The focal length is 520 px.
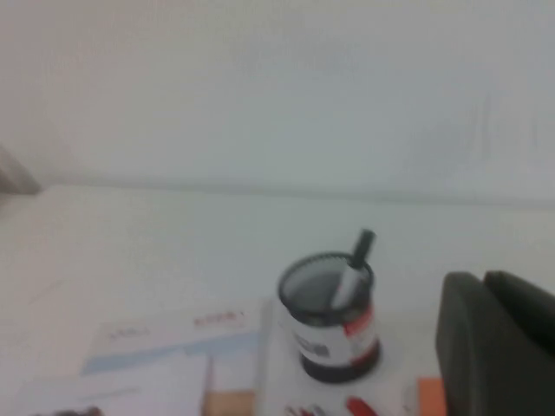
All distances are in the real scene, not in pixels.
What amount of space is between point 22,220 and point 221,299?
600 mm

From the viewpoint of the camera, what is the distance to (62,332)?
717mm

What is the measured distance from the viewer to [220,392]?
0.557 meters

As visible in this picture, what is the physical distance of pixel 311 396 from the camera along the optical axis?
524mm

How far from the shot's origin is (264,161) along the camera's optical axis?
2.811ft

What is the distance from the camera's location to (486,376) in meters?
0.071

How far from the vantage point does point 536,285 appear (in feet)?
1.924

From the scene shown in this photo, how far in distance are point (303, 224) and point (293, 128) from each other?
14.8 cm

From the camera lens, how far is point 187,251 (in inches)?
32.39

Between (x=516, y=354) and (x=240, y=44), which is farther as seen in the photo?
(x=240, y=44)

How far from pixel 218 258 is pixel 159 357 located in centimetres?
19.7

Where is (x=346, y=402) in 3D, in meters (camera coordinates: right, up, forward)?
(0.072, -0.180, 0.501)

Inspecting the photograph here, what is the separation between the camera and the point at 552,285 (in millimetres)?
582

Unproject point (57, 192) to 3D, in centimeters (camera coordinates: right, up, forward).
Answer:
(-47.0, 4.7, 116.6)

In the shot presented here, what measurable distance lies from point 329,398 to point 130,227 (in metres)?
0.546

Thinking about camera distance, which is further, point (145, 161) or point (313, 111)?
point (145, 161)

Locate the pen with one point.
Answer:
(351, 271)

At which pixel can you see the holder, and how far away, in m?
(329, 321), 0.481 m

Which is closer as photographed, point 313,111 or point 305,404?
point 305,404
